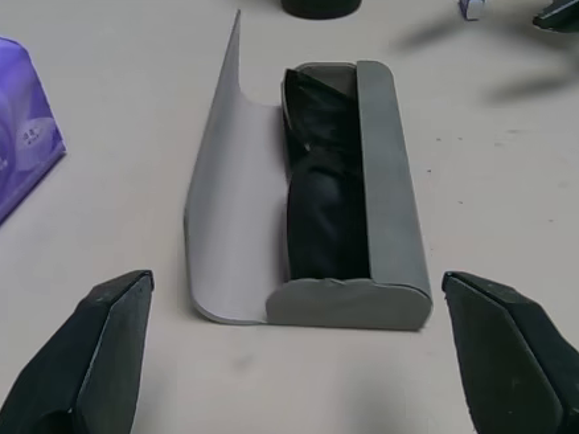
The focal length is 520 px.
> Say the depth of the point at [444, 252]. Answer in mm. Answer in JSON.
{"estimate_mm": 215}
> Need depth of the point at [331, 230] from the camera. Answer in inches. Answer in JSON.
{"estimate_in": 7.6}
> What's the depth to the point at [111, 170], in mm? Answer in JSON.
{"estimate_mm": 262}
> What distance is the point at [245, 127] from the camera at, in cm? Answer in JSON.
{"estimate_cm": 28.5}
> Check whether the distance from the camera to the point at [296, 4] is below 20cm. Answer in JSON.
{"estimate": false}
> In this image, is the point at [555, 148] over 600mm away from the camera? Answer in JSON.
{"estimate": false}
